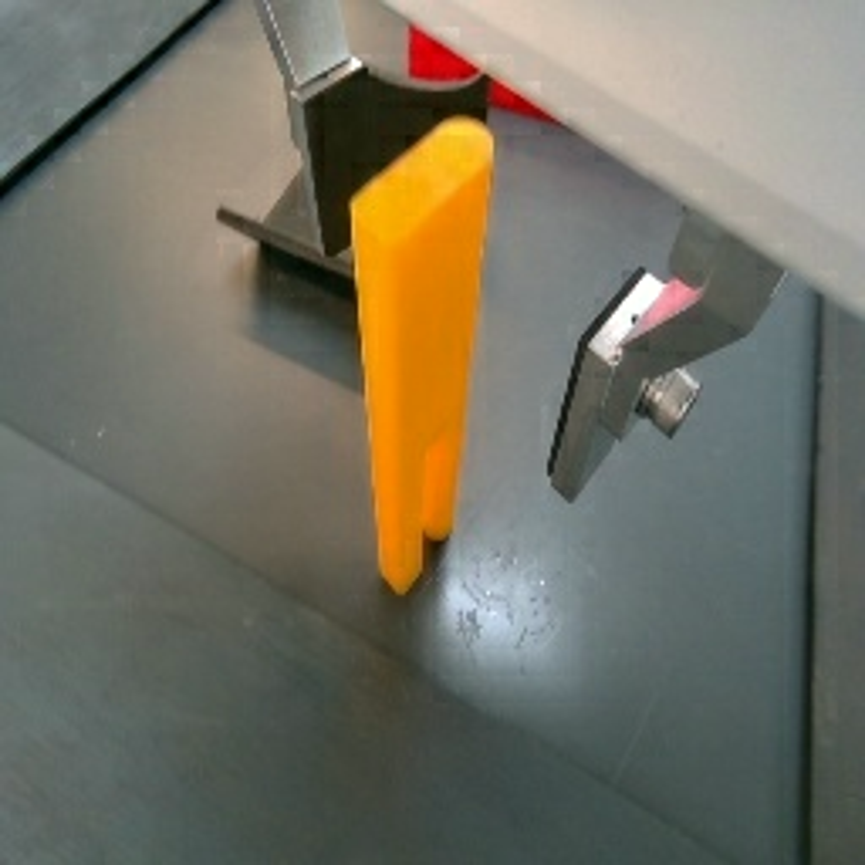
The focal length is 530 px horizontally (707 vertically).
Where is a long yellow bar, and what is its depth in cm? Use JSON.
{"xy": [420, 231], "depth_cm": 11.6}
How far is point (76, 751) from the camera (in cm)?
13.5
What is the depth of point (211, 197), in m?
0.35
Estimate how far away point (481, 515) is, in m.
0.25
